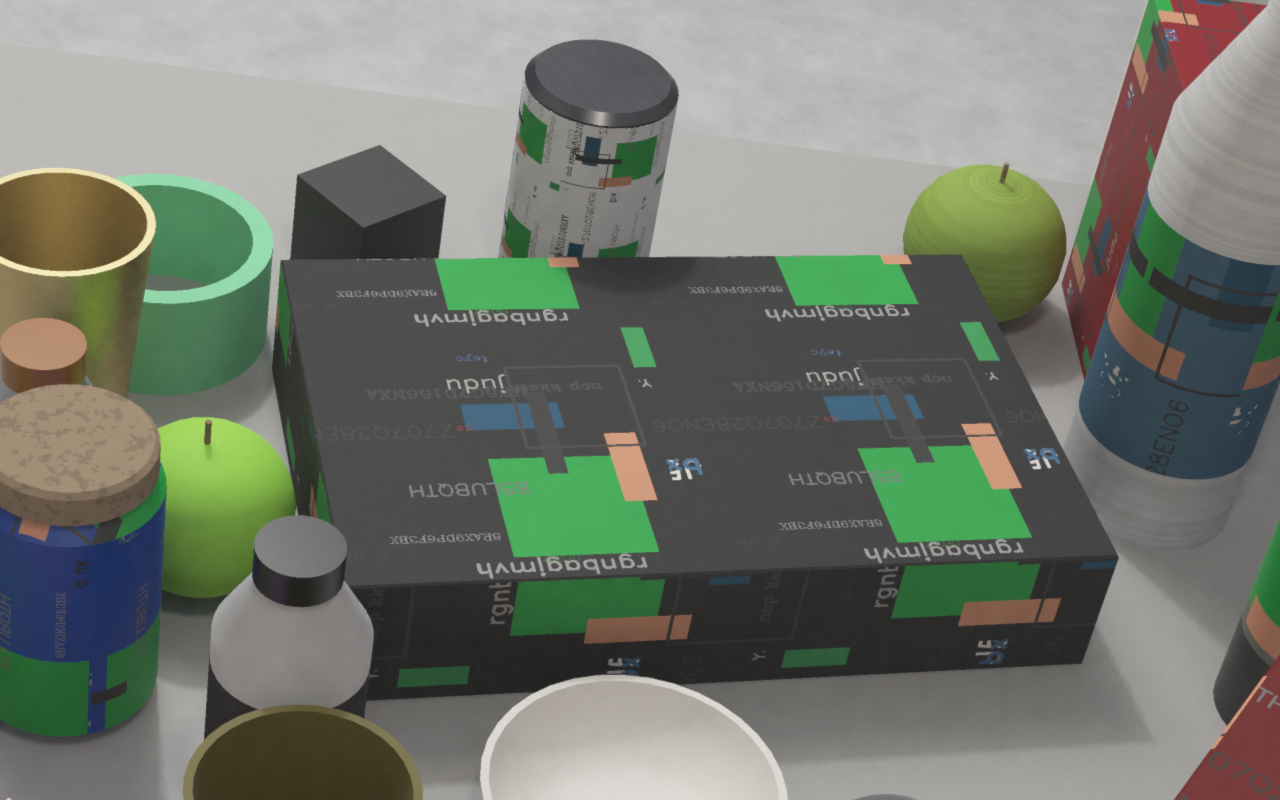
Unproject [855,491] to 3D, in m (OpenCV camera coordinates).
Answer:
(0.084, 0.035, 1.023)

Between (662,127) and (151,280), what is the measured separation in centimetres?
23.8

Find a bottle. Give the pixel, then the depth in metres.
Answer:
(290,628), 0.854 metres

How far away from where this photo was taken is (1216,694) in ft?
3.429

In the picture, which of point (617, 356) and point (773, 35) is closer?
point (617, 356)

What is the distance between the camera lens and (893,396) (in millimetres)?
1074

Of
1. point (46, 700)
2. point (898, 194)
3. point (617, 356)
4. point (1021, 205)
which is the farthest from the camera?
point (898, 194)

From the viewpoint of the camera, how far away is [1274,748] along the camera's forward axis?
0.628 metres

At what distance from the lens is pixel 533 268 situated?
1.106m

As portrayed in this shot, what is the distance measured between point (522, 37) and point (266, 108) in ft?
4.279

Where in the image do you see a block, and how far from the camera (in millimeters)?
(366, 210), 1143 millimeters

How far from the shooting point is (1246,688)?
1.022 meters

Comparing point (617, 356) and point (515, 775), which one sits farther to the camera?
point (617, 356)

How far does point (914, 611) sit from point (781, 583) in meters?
0.060

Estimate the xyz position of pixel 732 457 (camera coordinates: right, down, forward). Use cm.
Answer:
(3.6, 2.2, 102.8)

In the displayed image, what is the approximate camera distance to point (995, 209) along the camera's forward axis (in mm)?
1183

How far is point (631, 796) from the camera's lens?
955 mm

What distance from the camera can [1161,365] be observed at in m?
1.063

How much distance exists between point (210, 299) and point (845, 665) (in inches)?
11.70
